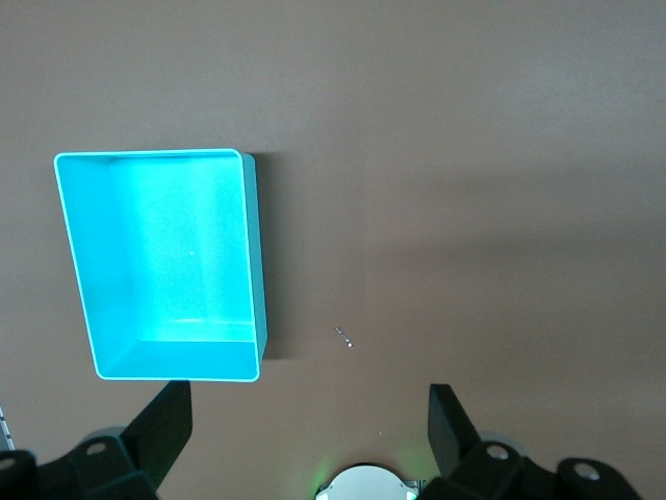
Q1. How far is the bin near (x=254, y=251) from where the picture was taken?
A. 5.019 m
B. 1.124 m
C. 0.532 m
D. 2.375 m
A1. C. 0.532 m

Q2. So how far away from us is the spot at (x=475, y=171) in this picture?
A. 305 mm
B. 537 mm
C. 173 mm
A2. B. 537 mm

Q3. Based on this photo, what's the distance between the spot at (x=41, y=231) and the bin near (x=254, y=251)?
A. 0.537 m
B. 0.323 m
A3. B. 0.323 m

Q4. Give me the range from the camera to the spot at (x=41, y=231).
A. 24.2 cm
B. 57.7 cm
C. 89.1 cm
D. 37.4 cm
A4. B. 57.7 cm

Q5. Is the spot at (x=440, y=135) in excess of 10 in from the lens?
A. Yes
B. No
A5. A. Yes

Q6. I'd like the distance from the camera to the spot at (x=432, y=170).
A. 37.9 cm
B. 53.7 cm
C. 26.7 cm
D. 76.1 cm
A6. B. 53.7 cm

